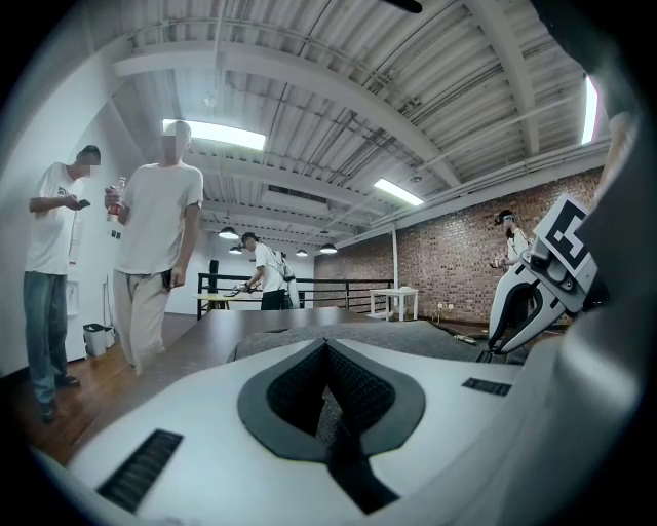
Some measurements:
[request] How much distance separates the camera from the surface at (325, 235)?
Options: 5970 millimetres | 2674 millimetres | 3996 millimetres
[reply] 5970 millimetres
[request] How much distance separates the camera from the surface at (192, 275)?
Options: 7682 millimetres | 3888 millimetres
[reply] 3888 millimetres
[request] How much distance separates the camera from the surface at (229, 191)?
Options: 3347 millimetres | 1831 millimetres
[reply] 3347 millimetres
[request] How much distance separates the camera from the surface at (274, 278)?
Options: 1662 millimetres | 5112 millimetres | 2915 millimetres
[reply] 1662 millimetres
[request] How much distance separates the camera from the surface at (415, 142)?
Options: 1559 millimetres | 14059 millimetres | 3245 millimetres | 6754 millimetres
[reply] 1559 millimetres
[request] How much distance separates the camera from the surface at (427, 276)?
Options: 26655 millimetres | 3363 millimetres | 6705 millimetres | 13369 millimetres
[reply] 3363 millimetres
